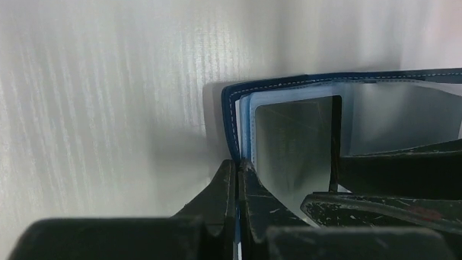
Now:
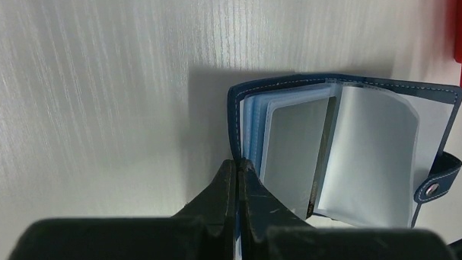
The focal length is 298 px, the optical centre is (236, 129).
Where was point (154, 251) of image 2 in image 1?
on the gripper
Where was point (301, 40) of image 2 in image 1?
[302, 46]
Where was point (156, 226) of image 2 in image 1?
on the gripper
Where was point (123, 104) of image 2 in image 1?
[120, 110]
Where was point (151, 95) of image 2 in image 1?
[151, 101]
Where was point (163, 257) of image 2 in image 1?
on the gripper
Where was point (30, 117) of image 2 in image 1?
[12, 123]
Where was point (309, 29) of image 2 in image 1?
[310, 36]
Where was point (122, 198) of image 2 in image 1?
hidden
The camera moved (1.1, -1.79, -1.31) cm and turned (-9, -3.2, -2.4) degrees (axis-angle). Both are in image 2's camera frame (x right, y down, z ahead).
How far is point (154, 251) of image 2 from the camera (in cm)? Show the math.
Same point in image 1: it moves with the camera, so can't triangulate
Depth ≈ 3.2 cm
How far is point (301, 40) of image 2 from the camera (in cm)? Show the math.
Same point in image 1: (302, 46)
Lens distortion: small
With the camera's turn undone = (302, 46) rotated by (9, 3.2, 2.4) degrees = (329, -5)
Disparity in y = -5 - 40 = -45 px
Pixels from centre = -5 - 129 = -134 px
Depth = (focal length · move down - pixels from centre · move ahead) / disparity = (298 · (-1.79) - (-134) · (-1.31)) / (-45) = (-533.42 - 175.54) / (-45) = -708.96 / (-45) = 15.8 cm
